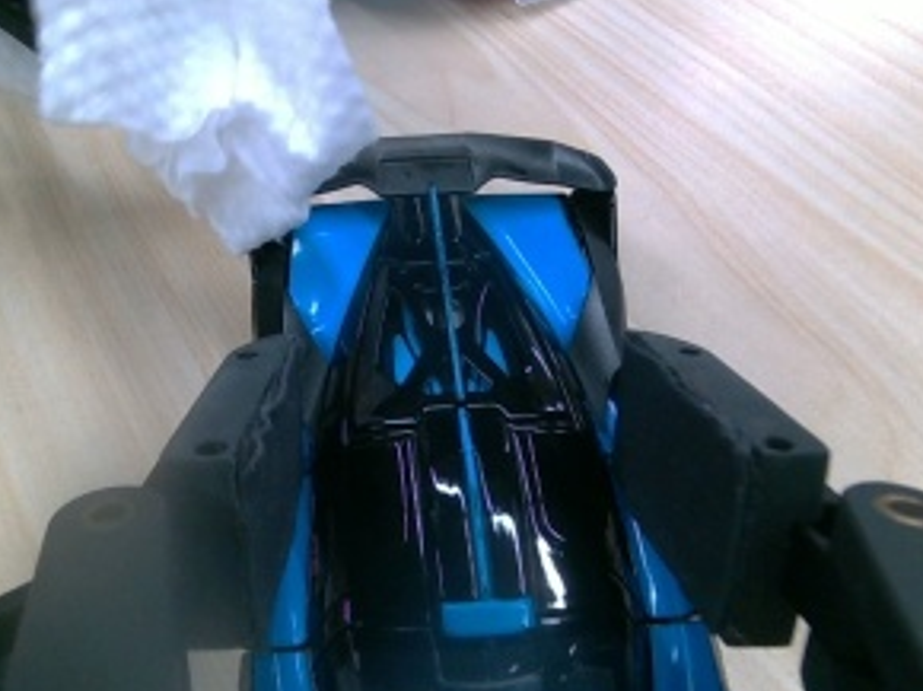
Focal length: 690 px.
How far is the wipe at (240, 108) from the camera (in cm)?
10.8
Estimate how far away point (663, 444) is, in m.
0.08
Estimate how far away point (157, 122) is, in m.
0.11
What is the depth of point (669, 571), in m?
0.08
